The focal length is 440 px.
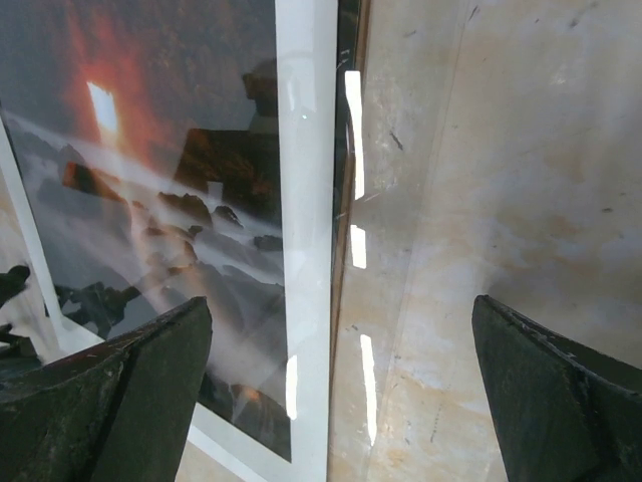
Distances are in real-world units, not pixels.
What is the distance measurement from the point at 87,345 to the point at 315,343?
0.892ft

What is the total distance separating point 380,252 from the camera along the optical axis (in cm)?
16.5

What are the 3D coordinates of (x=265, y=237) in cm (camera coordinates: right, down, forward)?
(-2.4, -0.2, 19.7)

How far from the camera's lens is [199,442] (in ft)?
1.089

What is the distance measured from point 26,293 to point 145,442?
414mm

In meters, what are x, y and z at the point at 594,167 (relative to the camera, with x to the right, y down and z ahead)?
(0.074, -0.020, 0.112)

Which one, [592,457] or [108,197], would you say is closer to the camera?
[592,457]

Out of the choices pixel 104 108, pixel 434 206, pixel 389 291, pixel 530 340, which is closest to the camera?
pixel 530 340

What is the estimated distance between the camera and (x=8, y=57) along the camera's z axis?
27.7cm

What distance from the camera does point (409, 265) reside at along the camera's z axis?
0.159 meters

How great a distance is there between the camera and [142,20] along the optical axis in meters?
0.192

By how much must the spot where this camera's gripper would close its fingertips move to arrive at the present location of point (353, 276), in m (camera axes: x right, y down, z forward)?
(0.006, -0.007, 0.029)

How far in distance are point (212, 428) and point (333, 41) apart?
269 millimetres

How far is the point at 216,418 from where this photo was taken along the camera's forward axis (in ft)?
0.974

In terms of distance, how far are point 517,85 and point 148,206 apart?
19.8 cm

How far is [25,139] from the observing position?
12.00 inches

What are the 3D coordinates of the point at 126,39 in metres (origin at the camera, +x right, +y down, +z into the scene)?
(-0.088, -0.091, 0.203)

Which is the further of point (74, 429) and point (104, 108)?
point (104, 108)

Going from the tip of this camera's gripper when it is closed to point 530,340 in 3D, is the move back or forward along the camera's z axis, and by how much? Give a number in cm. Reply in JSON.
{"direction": "back", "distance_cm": 5.0}

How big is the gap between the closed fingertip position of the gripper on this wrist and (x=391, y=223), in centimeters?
3.5

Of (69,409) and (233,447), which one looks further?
(233,447)

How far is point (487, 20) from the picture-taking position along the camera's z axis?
11.5cm

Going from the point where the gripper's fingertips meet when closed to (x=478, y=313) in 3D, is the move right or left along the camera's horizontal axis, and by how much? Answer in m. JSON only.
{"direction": "right", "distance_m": 0.044}

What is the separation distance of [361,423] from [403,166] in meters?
0.132

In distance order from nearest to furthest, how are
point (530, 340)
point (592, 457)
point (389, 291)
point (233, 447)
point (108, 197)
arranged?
point (592, 457), point (530, 340), point (389, 291), point (108, 197), point (233, 447)

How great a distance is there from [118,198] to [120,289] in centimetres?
7.7

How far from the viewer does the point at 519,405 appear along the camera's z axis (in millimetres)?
104
